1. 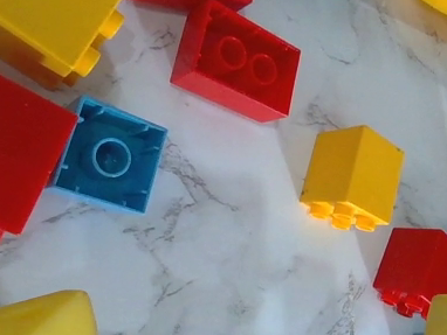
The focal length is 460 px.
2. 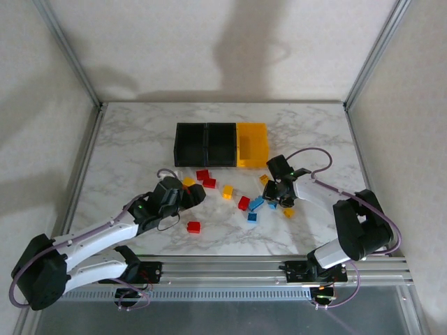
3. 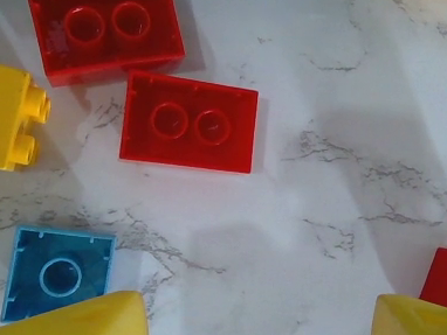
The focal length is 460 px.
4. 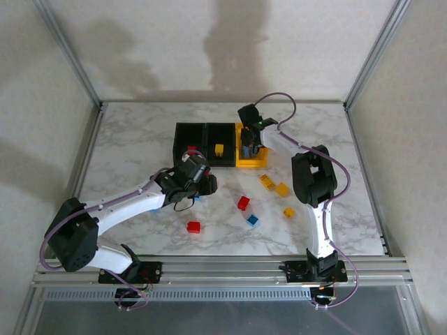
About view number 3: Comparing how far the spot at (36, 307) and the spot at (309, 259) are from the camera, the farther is the spot at (309, 259).
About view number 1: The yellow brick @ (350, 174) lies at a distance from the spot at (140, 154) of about 9 cm.
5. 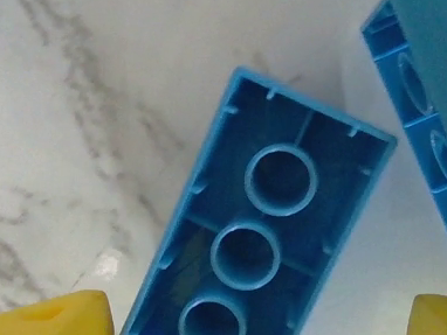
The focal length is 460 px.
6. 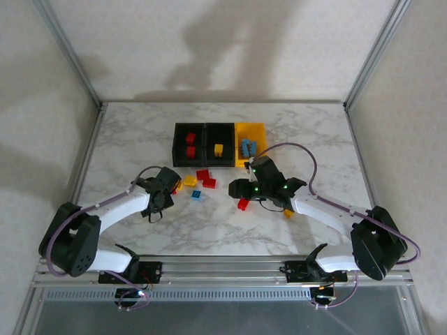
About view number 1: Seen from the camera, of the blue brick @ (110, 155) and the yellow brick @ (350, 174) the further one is the yellow brick.
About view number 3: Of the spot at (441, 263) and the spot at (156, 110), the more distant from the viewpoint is the spot at (441, 263).
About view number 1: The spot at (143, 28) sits 19 cm from the camera.
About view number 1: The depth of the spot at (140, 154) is 16 cm.
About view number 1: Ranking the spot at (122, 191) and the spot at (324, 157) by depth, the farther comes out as the spot at (324, 157).
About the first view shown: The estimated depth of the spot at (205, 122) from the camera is 20 cm.
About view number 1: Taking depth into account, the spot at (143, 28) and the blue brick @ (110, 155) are 6 cm apart.
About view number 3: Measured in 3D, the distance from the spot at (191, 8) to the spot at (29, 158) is 9 cm.
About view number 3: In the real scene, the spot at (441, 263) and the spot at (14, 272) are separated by 18 cm, point to point.
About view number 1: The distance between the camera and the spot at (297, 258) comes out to 22 cm.
